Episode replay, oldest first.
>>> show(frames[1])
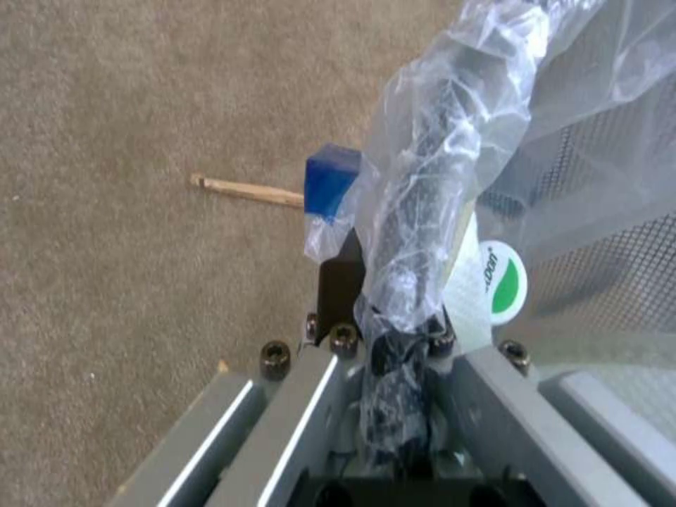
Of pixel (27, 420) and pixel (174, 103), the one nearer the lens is pixel (27, 420).
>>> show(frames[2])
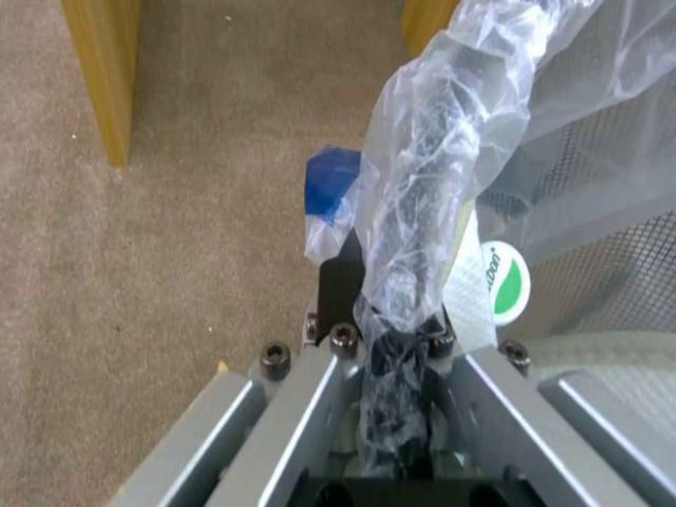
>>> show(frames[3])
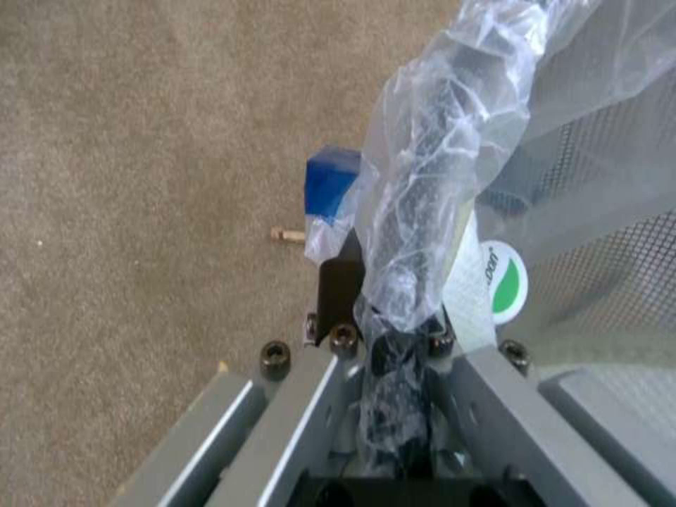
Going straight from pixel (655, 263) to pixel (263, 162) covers 47.2 centimeters.
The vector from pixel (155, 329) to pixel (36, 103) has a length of 28.0 centimeters.
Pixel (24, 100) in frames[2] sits 56.6 centimeters from the camera.
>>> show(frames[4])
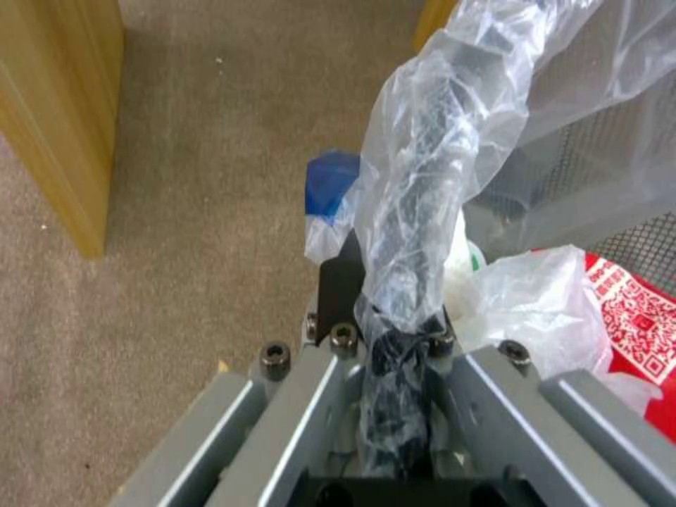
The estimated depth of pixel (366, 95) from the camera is 79.0 centimeters.
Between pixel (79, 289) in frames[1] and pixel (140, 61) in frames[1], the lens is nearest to pixel (79, 289) in frames[1].
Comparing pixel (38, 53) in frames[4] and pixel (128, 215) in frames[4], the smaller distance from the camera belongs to pixel (38, 53) in frames[4].
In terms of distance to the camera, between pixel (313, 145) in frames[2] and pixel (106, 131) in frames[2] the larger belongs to pixel (313, 145) in frames[2].
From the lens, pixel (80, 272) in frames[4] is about 49.7 centimeters away.
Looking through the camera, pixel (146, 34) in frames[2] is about 70.8 centimeters away.
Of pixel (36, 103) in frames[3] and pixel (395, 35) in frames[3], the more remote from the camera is pixel (395, 35) in frames[3].
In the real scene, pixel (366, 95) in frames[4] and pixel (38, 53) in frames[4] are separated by 58.3 centimeters, point to point.
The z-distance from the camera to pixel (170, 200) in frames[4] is 57.5 centimeters.
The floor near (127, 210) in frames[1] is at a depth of 41.0 centimeters.
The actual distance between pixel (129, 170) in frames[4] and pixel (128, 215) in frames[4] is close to 6.9 centimeters.
